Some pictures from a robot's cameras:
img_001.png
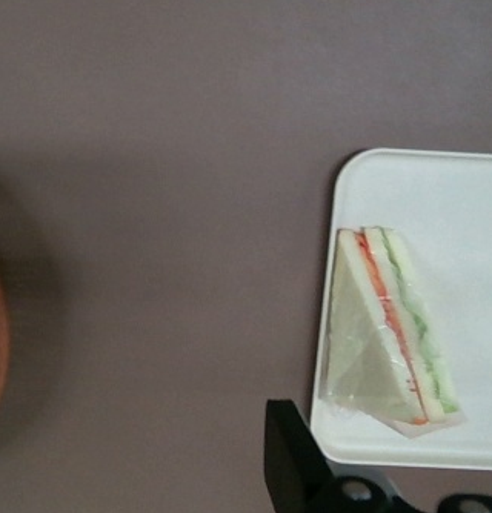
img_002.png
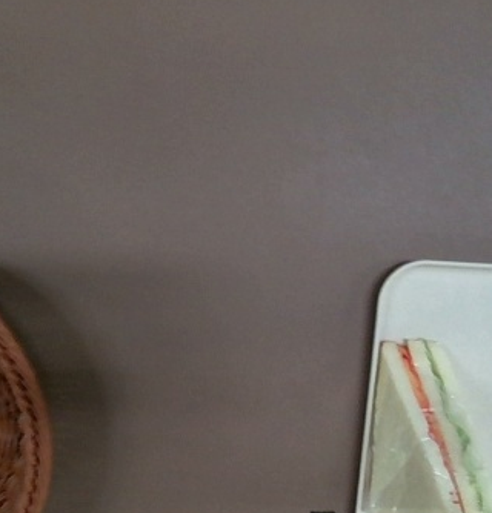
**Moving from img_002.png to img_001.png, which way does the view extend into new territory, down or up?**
down

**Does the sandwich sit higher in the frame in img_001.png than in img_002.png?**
yes

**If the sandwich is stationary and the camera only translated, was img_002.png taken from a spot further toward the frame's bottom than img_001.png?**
no

